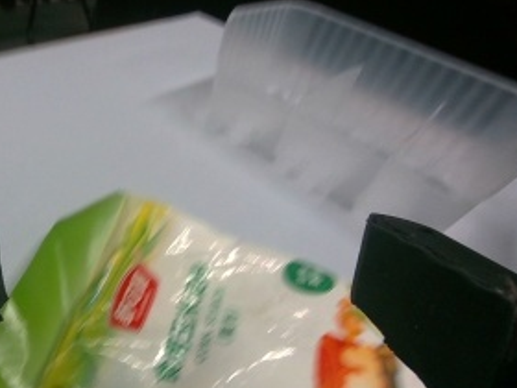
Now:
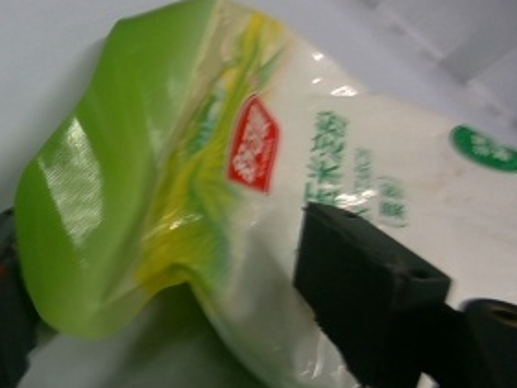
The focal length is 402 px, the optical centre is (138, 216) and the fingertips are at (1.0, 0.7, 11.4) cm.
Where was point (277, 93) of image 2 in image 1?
[159, 257]
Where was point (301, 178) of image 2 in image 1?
[169, 316]
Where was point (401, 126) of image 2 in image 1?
[250, 267]
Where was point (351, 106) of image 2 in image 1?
[217, 256]
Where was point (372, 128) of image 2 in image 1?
[229, 271]
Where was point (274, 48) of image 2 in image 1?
[159, 226]
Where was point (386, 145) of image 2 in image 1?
[236, 283]
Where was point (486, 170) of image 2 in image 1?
[301, 294]
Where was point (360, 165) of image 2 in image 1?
[214, 301]
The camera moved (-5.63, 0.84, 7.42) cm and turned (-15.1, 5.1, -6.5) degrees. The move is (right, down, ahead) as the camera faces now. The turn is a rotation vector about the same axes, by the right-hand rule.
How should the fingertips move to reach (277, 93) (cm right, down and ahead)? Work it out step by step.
Match in image 1: (159, 257)
Lens distortion: small
Without the rotation = (159, 257) rotated by (15.1, -5.1, 6.5) degrees = (124, 151)
Disparity in x = 124 − 277 = -153 px
Pixels from centre = 124 − 138 = -14 px
Depth = (focal length × move right − pixels from centre × move ahead) / disparity = (402 × (-5.63) − (-14) × 7.42) / (-153) = (-2263.26 − (-103.88)) / (-153) = -2159.38 / (-153) = 14.1 cm
Right of the camera = (x − centre x) × depth / focal length = (277 − 138) × 14.1 / 402 = 4.9 cm
Down from the camera = (y − centre y) × depth / focal length = (93 − 216) × 14.1 / 402 = -4.3 cm
Offset = (right, down, depth) − fingertips = (4.9, -4.3, 14.1) − (1.0, 0.7, 11.4) = (3.9, -5.0, 2.7) cm
Would closing now pinch that exact spot? no
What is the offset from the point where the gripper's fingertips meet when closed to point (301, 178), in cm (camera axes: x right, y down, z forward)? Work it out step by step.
Match in image 1: (169, 316)
Lens distortion: small
Without the rotation = (169, 316) rotated by (15.1, -5.1, 6.5) degrees = (127, 209)
Disparity in x = 127 − 301 = -174 px
Pixels from centre = 127 − 138 = -11 px
Depth = (focal length × move right − pixels from centre × move ahead) / disparity = (402 × (-5.63) − (-11) × 7.42) / (-174) = (-2263.26 − (-81.62)) / (-174) = -2181.64 / (-174) = 12.5 cm
Right of the camera = (x − centre x) × depth / focal length = (301 − 138) × 12.5 / 402 = 5.1 cm
Down from the camera = (y − centre y) × depth / focal length = (178 − 216) × 12.5 / 402 = -1.2 cm
Offset = (right, down, depth) − fingertips = (5.1, -1.2, 12.5) − (1.0, 0.7, 11.4) = (4.1, -1.9, 1.1) cm
Would closing now pinch that exact spot? no
